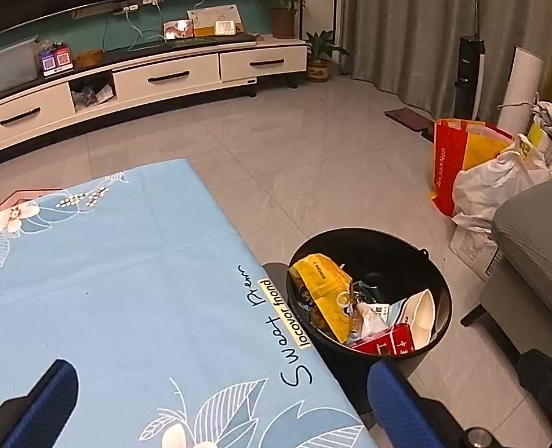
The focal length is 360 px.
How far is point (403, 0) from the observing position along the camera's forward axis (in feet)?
6.37

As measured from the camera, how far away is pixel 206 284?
43.5 centimetres

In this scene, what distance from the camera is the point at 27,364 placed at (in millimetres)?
319

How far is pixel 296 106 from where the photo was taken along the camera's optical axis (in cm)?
204.7

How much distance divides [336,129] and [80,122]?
54.48 inches

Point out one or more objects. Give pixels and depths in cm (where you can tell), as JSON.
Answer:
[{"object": "blue cloth", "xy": [97, 308], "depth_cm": 39.3}, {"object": "red pack", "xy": [389, 339], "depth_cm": 41.6}, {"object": "yellow bag", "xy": [323, 290], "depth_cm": 41.0}, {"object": "black bin", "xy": [369, 302]}]

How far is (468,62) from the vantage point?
1483mm

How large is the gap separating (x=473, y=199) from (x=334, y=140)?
0.87 m

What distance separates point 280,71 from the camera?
2.13 m

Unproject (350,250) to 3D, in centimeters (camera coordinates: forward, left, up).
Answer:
(53.7, -11.4, -3.8)

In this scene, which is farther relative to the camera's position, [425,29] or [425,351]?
[425,29]

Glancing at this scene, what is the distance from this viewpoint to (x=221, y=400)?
321 millimetres

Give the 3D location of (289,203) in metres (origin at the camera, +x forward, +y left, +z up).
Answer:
(1.299, -0.048, 0.074)

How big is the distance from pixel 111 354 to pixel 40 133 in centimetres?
172.9

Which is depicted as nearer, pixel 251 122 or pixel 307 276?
pixel 307 276

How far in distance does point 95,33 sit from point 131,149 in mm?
828

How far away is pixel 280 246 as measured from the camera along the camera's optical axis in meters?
1.12

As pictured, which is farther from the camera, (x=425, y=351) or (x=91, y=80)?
(x=91, y=80)
